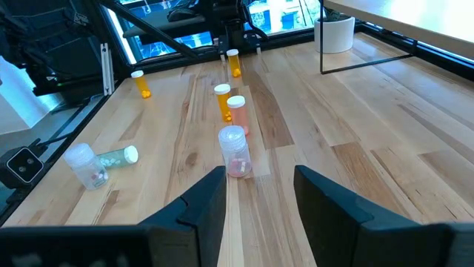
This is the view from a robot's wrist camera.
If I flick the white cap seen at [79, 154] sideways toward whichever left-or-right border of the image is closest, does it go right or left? Left
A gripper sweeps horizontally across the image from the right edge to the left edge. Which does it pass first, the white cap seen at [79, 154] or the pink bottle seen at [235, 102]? The pink bottle
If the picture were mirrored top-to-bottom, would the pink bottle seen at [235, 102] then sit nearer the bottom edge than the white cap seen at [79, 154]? Yes
